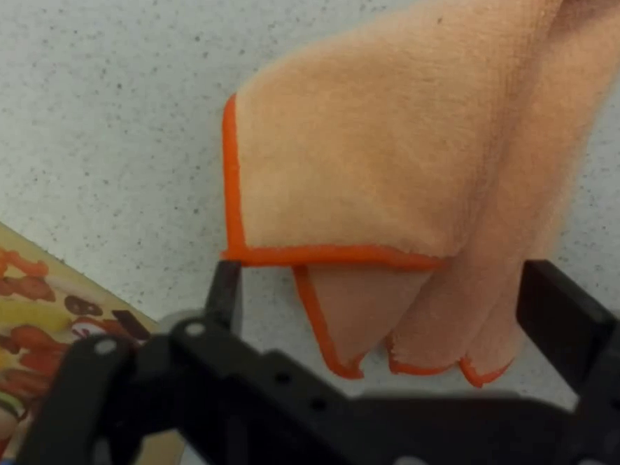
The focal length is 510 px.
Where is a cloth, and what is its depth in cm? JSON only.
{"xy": [404, 134], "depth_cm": 16.7}
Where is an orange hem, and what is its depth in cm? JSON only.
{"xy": [322, 253], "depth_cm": 17.1}
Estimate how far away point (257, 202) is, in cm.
17.2
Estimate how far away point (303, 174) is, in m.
0.172
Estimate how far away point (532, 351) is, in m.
0.241
